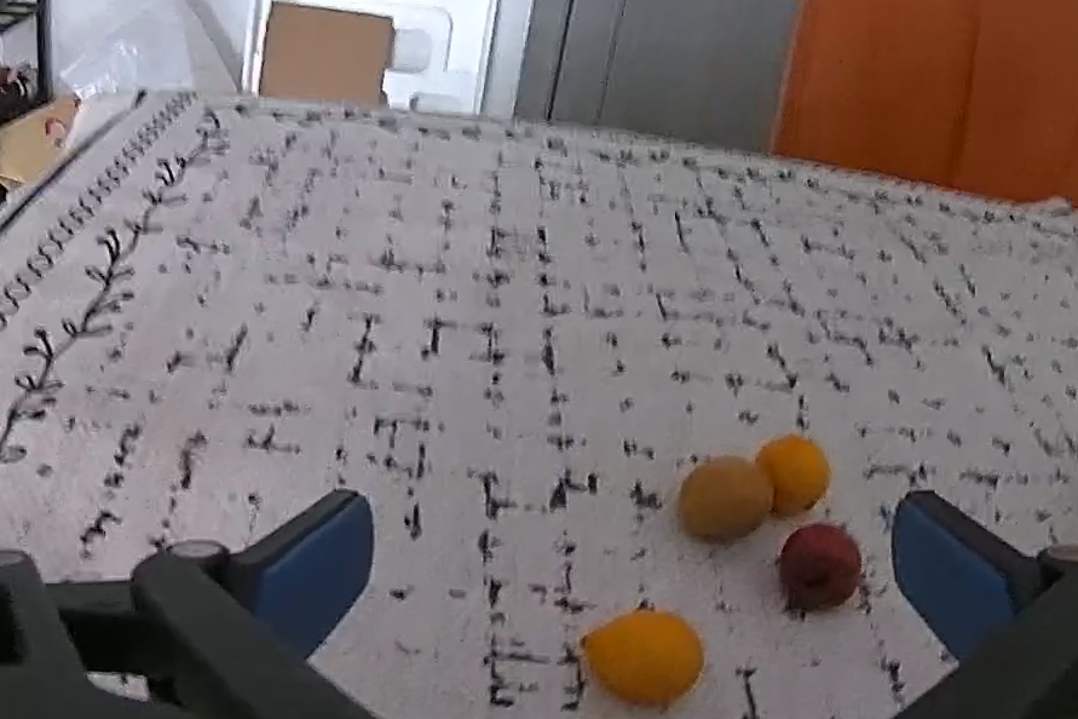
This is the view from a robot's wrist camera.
**Question:** Tap the small red fruit located at (817,564) on its right side, camera view. Does the small red fruit located at (817,564) end up farther or closer, relative to the small orange fruit located at (643,656)?
**Answer:** Closer

**Question:** If objects are stored in an array ordered by image column, with index 0 at the left, which gets index 0: the small orange fruit located at (643,656) or the small red fruit located at (817,564)?
**Answer:** The small orange fruit

